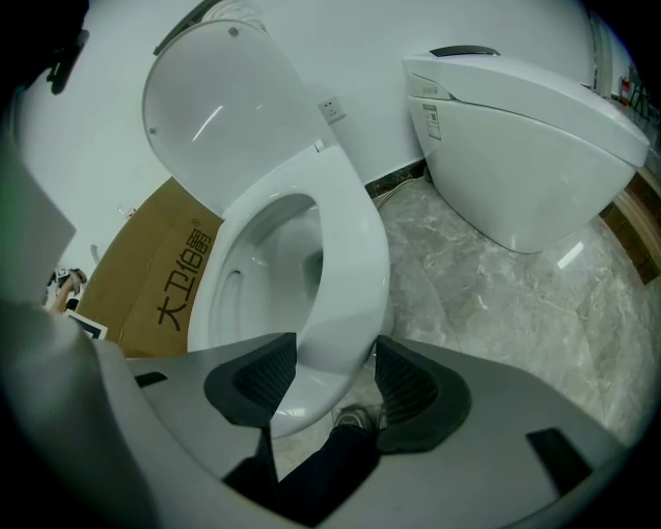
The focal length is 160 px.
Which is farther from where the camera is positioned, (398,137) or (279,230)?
(398,137)

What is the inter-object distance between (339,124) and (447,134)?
0.39m

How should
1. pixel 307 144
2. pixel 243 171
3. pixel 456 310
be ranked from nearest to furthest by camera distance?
pixel 307 144, pixel 243 171, pixel 456 310

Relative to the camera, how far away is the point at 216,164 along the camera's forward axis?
0.27 m

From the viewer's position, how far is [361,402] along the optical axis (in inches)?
14.38

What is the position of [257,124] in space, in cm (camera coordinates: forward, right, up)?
(22.3, -14.2, 26.7)

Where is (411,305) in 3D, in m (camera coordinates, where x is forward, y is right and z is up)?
(0.448, 0.251, -0.129)

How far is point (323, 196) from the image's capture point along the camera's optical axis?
19.2 cm

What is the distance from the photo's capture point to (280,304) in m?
0.36

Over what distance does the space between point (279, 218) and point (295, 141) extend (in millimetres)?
176

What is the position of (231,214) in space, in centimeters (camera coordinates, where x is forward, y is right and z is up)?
(33.6, -24.1, 12.1)

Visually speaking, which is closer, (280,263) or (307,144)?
(307,144)

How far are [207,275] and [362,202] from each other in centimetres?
32.7

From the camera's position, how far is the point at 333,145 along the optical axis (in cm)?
24.3

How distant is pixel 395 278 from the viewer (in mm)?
519

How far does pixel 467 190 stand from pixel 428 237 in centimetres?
21.3

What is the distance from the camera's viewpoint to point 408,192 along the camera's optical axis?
0.66 m

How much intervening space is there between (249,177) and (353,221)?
301mm

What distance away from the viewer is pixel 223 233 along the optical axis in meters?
0.32

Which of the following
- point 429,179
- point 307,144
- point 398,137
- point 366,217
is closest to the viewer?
point 366,217

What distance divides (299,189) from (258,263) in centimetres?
22.7

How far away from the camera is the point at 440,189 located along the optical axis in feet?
1.72
